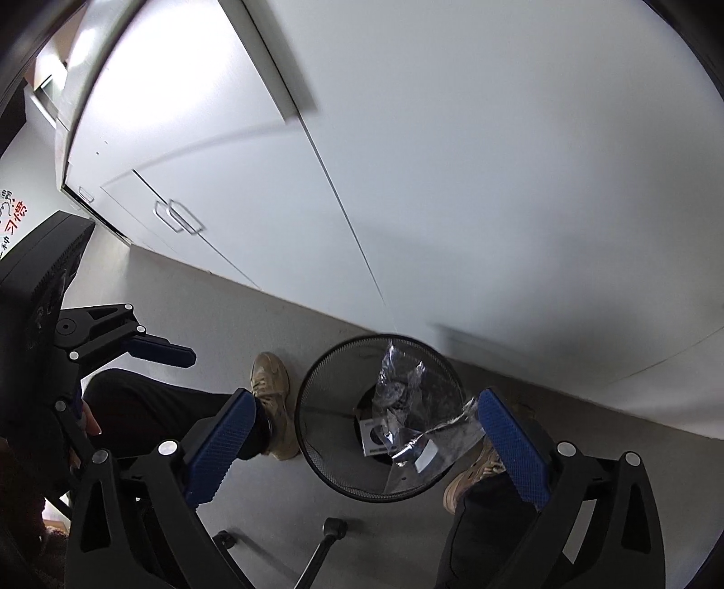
Tell me the distance from the viewpoint to pixel x=595, y=404. approx. 47.4 cm
Along the viewing direction, how far away is pixel x=286, y=366? approx. 73.2 cm
Pixel x=214, y=357 vs pixel x=402, y=238: is the first one farther from the camera? Yes or no? yes
